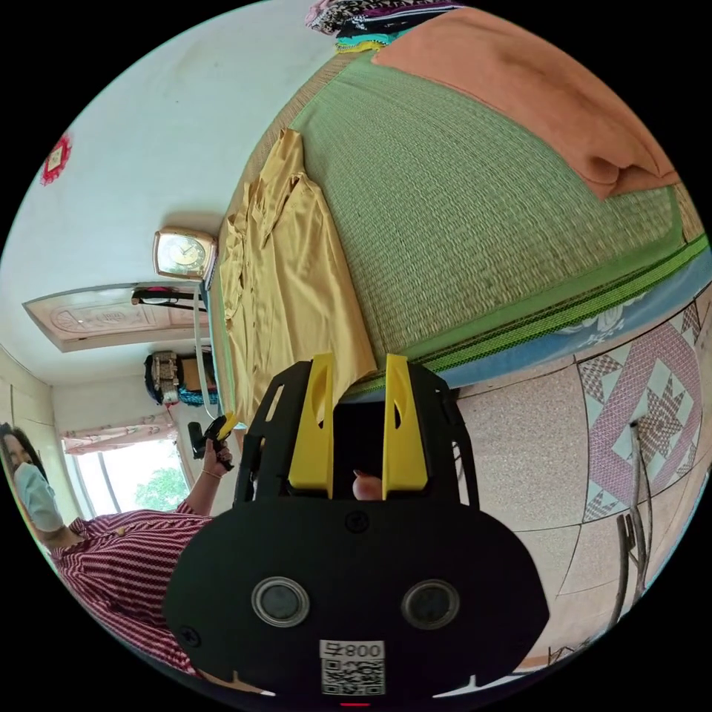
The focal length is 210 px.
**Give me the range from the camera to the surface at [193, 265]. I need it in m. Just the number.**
1.048

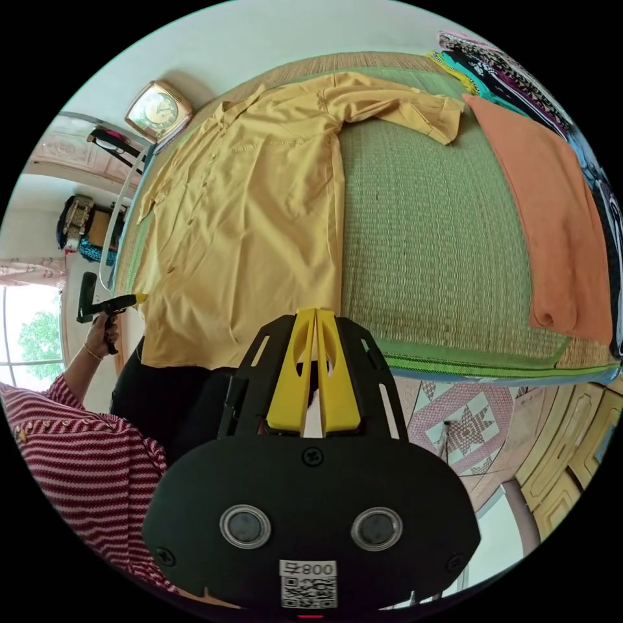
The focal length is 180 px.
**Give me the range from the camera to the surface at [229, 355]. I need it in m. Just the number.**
0.302

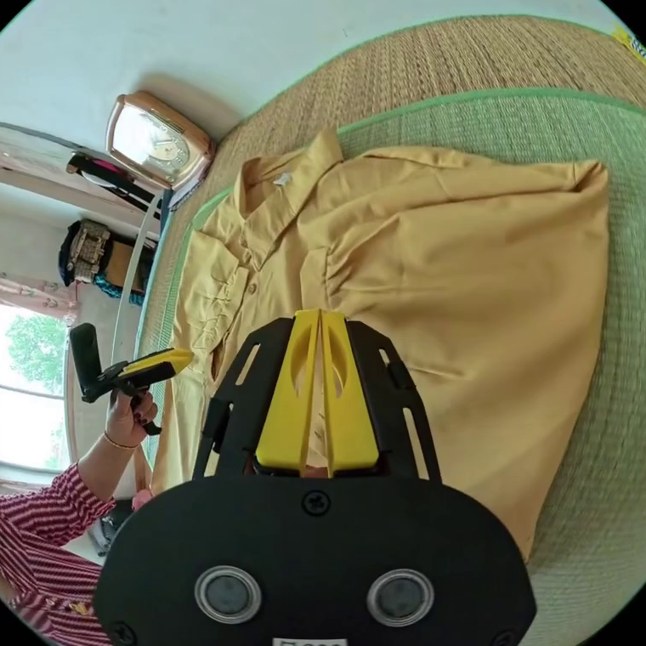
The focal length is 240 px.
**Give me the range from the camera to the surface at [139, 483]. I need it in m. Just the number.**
2.711

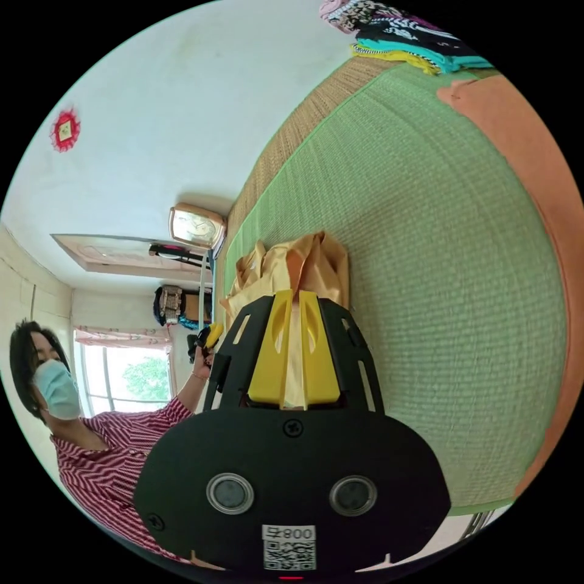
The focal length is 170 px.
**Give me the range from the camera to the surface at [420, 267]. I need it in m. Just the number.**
0.174

